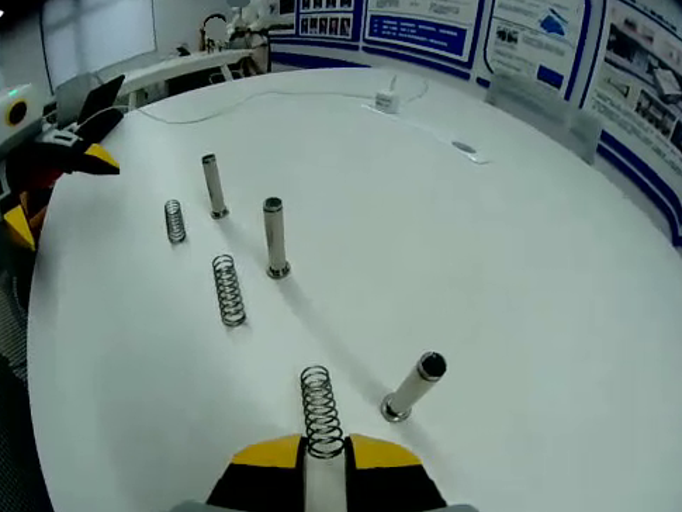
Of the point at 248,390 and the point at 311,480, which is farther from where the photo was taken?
the point at 248,390

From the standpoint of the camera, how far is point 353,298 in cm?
19.9

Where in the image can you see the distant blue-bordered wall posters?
(533, 7)

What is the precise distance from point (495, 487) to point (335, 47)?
3.441 metres

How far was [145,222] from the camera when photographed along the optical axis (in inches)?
9.55

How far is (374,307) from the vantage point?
0.196 metres

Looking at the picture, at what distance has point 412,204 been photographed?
0.289 metres

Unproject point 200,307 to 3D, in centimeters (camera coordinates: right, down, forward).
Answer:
(-9.5, 3.3, 18.2)

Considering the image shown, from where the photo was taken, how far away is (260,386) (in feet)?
0.491

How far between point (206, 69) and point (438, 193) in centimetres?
234.2

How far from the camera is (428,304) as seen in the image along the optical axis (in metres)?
0.202

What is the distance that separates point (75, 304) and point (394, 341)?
25.2 cm

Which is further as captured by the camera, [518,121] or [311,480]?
[518,121]

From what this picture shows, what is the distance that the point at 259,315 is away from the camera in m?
0.183

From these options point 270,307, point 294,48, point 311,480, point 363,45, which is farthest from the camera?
point 294,48

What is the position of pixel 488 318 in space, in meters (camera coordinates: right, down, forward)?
(0.110, 0.043, 0.198)

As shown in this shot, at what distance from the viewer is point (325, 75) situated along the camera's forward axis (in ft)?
2.570

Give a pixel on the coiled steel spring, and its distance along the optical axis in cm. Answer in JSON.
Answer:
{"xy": [319, 405], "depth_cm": 14.4}

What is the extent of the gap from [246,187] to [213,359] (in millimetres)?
187
